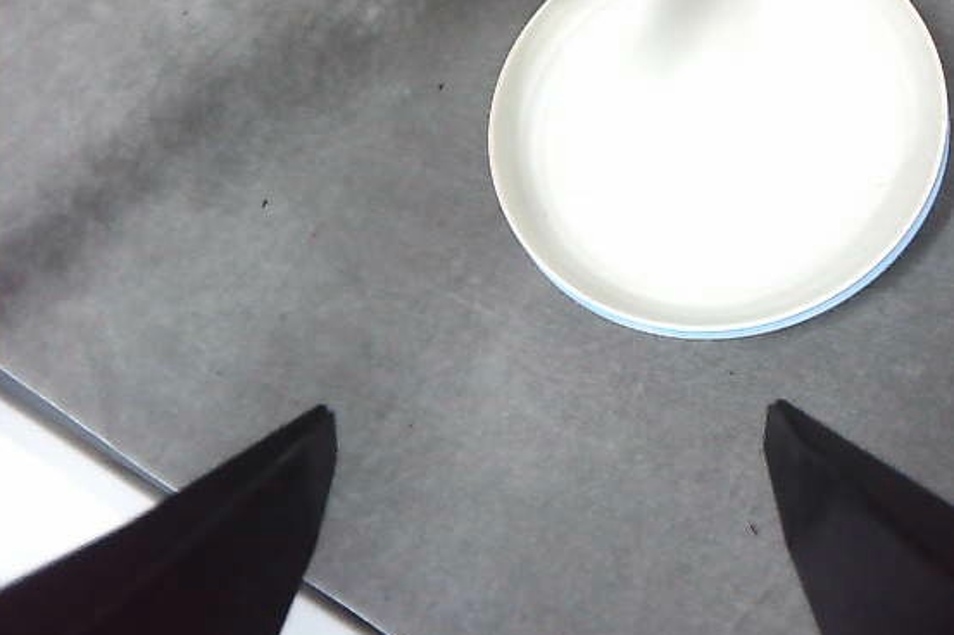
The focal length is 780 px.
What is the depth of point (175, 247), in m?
0.452
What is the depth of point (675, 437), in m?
0.331
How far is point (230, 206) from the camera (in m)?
0.452
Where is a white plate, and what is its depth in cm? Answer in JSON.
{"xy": [718, 123], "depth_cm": 38.1}
